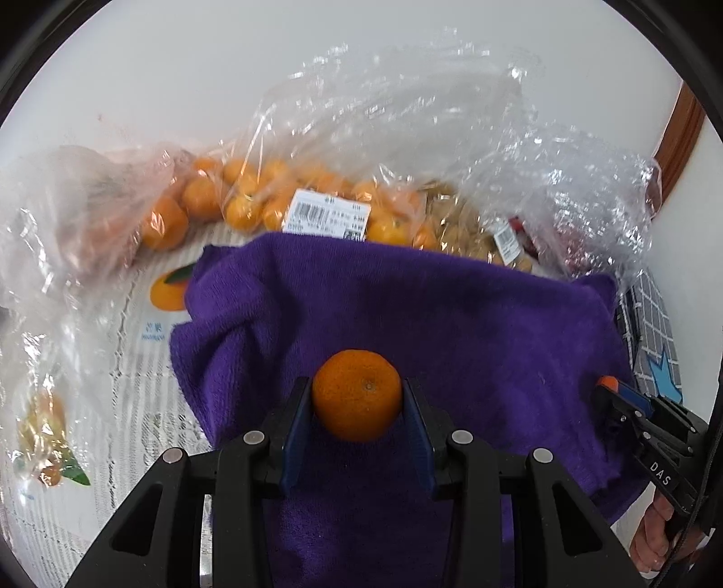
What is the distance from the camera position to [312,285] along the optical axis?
16.1 centimetres

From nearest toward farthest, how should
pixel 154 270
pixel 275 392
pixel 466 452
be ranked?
pixel 466 452
pixel 275 392
pixel 154 270

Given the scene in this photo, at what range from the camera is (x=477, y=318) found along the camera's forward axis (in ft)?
0.63

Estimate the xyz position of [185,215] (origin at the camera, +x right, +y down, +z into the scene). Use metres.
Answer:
(-0.129, -0.074, 0.171)

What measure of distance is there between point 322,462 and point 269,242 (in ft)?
0.39

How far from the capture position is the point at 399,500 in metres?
0.12

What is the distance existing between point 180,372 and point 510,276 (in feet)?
0.71

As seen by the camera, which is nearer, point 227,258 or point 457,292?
point 227,258

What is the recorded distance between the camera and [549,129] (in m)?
0.18

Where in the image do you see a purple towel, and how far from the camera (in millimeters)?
(475, 317), 192 millimeters

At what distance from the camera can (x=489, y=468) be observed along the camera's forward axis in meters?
0.06

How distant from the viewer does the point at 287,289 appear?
0.506ft

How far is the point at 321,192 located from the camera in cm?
18.9

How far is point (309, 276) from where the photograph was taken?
0.16 metres

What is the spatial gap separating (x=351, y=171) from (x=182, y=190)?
13.5cm

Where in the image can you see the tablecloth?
[140,407]

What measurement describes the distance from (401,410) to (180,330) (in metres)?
0.10

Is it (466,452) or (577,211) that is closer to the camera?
(466,452)

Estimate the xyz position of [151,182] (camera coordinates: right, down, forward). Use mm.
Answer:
(-149, -95, 143)
